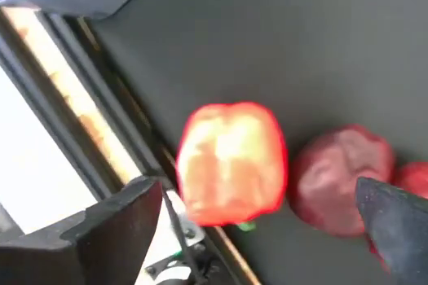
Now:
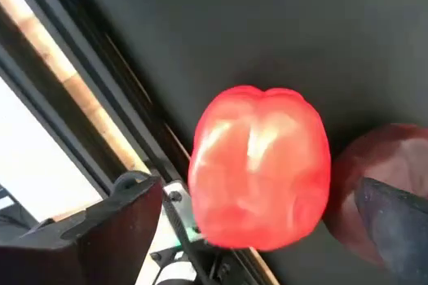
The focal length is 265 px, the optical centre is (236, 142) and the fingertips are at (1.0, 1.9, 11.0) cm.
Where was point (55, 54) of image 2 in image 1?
[77, 97]
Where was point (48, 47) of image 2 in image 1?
[72, 91]
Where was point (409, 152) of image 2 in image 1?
[347, 141]
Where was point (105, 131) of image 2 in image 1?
[110, 156]
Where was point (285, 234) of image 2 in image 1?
[256, 209]
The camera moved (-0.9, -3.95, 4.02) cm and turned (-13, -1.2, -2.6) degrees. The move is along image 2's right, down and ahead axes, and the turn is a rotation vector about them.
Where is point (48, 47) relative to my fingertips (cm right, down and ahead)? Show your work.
In image 1: (72, 91)
Lens distortion: small
With the camera's turn undone = (72, 91) rotated by (13, 1.2, 2.6) degrees = (71, 18)
Disparity in y = 18 - 47 = -29 px
Pixels from centre = 18 - 142 = -124 px
Depth = (focal length * move down - pixels from centre * move ahead) / disparity = (265 * (-3.95) - (-124) * 4.02) / (-29) = (-1046.75 - (-498.48)) / (-29) = -548.27 / (-29) = 18.9 cm
Right of the camera: about -13.6 cm
Down from the camera: about -6.9 cm
From the fingertips = (right, down, depth) - fingertips = (-13.6, -6.9, 18.9) - (1.0, 1.9, 11.0) = (-14.6, -8.8, 7.9) cm
Between the fingers? no
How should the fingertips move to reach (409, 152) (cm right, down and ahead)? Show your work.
In image 1: (347, 141)
Lens distortion: small
With the camera's turn undone = (347, 141) rotated by (13, 1.2, 2.6) degrees = (358, 85)
Disparity in y = 85 - 152 = -67 px
Pixels from centre = 85 - 142 = -57 px
Depth = (focal length * move down - pixels from centre * move ahead) / disparity = (265 * (-3.95) - (-57) * 4.02) / (-67) = (-1046.75 - (-229.14)) / (-67) = -817.61 / (-67) = 12.2 cm
Right of the camera = (x - centre x) * depth / focal length = (409 - 236) * 12.2 / 265 = 8.0 cm
Down from the camera = (y - centre y) * depth / focal length = (152 - 142) * 12.2 / 265 = 0.5 cm
From the fingertips = (right, down, depth) - fingertips = (8.0, 0.5, 12.2) - (1.0, 1.9, 11.0) = (7.0, -1.4, 1.2) cm
Between the fingers? no
